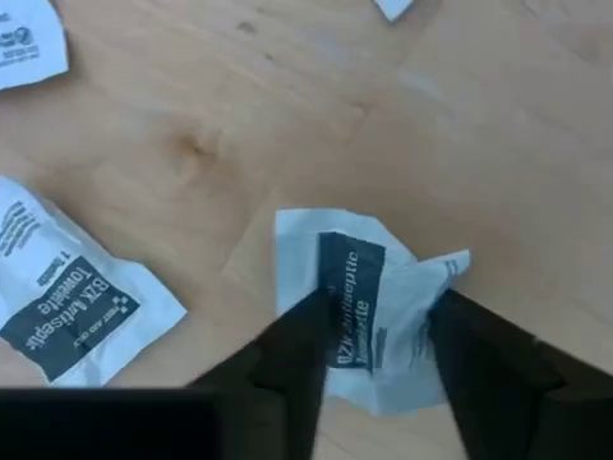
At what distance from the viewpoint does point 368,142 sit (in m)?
0.10

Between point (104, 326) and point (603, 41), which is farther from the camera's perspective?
point (104, 326)

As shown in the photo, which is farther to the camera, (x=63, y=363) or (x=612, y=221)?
(x=63, y=363)

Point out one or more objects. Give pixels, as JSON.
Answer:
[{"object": "dark band", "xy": [355, 300]}]

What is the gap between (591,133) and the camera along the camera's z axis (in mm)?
92

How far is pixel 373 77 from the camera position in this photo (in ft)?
0.31

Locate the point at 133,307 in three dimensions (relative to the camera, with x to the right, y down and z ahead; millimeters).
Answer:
(-46, 21, 114)

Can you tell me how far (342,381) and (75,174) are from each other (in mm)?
87

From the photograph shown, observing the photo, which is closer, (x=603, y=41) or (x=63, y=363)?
(x=603, y=41)

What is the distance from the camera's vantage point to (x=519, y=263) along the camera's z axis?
10.1cm

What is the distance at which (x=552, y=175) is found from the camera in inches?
3.76

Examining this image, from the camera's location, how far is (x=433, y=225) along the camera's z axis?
0.10 meters

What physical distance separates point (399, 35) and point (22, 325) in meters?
0.12

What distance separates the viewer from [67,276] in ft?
0.37

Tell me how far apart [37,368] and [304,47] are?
117 mm

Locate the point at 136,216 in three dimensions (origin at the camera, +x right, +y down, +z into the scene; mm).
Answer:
(-44, -3, 110)

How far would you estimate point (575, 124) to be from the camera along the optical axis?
3.63 inches
